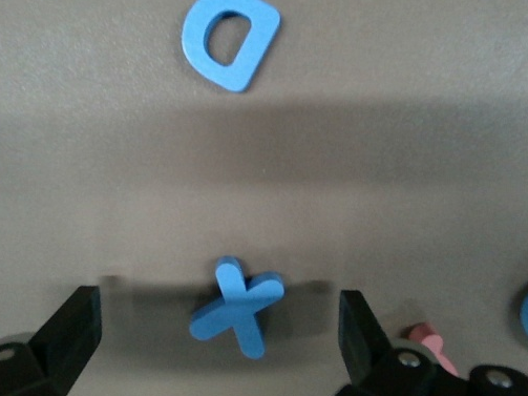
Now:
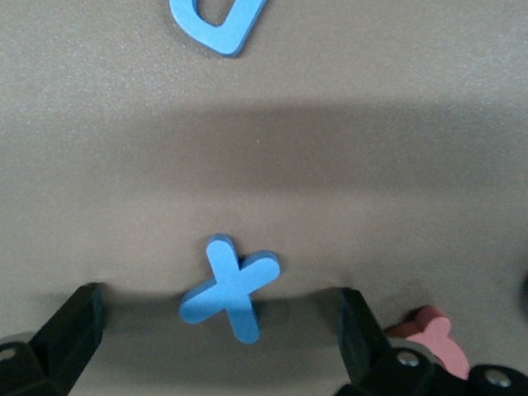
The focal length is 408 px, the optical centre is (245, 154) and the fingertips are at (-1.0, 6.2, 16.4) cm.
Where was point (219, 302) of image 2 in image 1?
[227, 320]
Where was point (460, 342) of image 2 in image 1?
[451, 358]
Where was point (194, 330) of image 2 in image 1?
[203, 345]
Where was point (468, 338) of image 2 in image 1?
[459, 354]
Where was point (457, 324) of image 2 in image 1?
[448, 341]
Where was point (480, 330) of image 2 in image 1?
[470, 346]
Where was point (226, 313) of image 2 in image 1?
[233, 330]
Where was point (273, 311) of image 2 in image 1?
[277, 323]
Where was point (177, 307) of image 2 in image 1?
[187, 323]
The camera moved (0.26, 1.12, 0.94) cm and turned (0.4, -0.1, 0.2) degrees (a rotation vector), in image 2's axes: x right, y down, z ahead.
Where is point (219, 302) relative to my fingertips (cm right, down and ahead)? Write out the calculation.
Match in image 1: (227, 320)
Lens distortion: small
With the camera's turn undone = (227, 320) rotated by (-0.4, 0.1, -0.2) degrees = (228, 323)
Parallax in y = 323 - 302 = 21 px
Pixels from centre = 323 - 154 = 169 px
Depth = (focal length * move down - pixels from centre * move ahead) / parallax = (408 * 1.12 - 169 * 0.94) / 21 = (456.96 - 158.86) / 21 = 298.1 / 21 = 14.2 cm
Right of the camera = (x - centre x) * depth / focal length = (219 - 245) * 14.2 / 408 = -0.9 cm
Down from the camera = (y - centre y) * depth / focal length = (302 - 154) * 14.2 / 408 = 5.2 cm
Offset = (right, down, depth) - fingertips = (-0.9, 5.2, 14.2) - (-1.0, 6.2, 16.4) = (0.1, -1.0, -2.2) cm
Between the fingers? maybe
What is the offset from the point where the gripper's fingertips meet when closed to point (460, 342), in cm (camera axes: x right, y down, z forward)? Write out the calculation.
Match in image 1: (451, 358)
Lens distortion: small
With the camera's turn undone = (451, 358) rotated by (-0.4, 0.1, -0.2) degrees = (453, 361)
Parallax in y = 361 - 342 = 19 px
Pixels from centre = 361 - 154 = 207 px
Depth = (focal length * move down - pixels from centre * move ahead) / parallax = (408 * 1.12 - 207 * 0.94) / 19 = (456.96 - 194.58) / 19 = 262.38 / 19 = 13.8 cm
Right of the camera = (x - centre x) * depth / focal length = (460 - 245) * 13.8 / 408 = 7.3 cm
Down from the camera = (y - centre y) * depth / focal length = (342 - 154) * 13.8 / 408 = 6.4 cm
Offset = (right, down, depth) - fingertips = (7.3, 6.4, 13.8) - (-1.0, 6.2, 16.4) = (8.3, 0.2, -2.6) cm
Between the fingers? no
